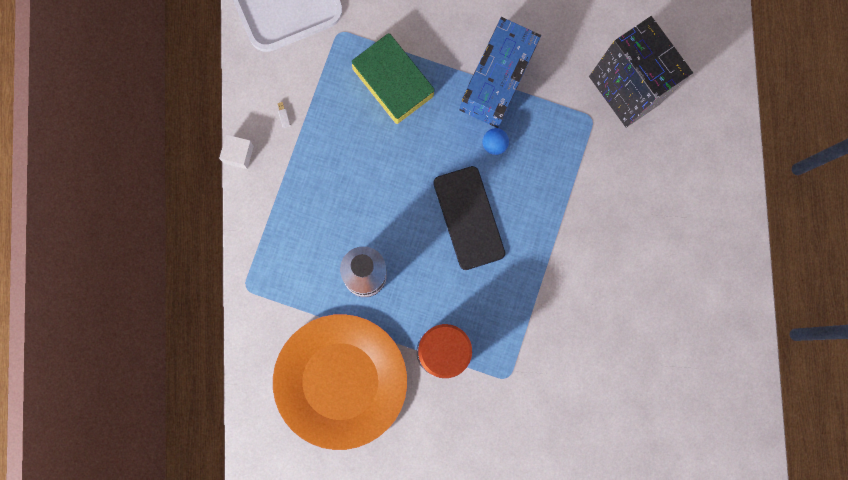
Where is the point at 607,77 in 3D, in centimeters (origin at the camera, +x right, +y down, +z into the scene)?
(27.0, -23.9, 140.5)

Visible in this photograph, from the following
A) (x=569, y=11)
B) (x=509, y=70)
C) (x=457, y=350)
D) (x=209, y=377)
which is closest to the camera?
(x=457, y=350)

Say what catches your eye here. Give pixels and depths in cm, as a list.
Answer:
- cube (236, 151): 140.1 cm
- box (639, 71): 129.9 cm

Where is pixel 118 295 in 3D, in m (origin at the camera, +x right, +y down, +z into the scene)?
(-0.559, 0.102, 1.745)

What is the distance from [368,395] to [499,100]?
470 mm

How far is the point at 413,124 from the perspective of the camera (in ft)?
4.761

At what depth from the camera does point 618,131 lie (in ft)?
4.799

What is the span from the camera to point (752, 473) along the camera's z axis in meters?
1.406

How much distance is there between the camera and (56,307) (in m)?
1.418

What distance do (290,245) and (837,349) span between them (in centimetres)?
136.6

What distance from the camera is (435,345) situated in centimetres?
130.2

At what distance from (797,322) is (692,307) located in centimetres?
84.9

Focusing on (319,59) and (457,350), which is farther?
(319,59)

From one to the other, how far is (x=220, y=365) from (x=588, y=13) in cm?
112.5

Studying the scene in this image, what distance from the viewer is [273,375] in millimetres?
1381

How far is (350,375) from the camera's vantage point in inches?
55.02

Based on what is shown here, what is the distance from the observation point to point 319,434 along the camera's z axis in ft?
4.517

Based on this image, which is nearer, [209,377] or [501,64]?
[501,64]
